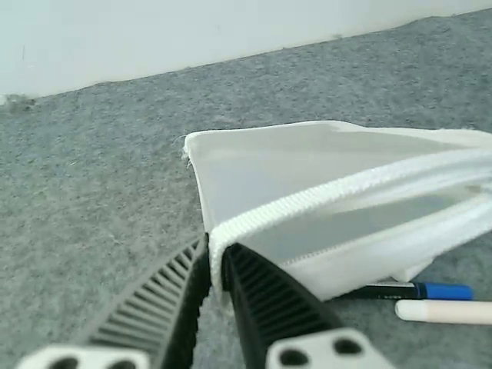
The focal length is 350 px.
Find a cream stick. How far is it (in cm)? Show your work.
Position in the image: (442, 310)
Edges: (443, 323), (444, 301)
Apparent size = √((444 - 443)² + (323 - 301)²) = 22 px
Physical size ≈ 1.1 cm
Distance = focal length · physical size / apparent size = 350 · 1.1 / 22 = 17.5 cm
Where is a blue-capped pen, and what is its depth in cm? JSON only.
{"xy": [408, 290], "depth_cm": 18.8}
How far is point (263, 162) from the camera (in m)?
0.25
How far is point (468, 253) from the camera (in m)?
0.20
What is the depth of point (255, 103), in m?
0.30
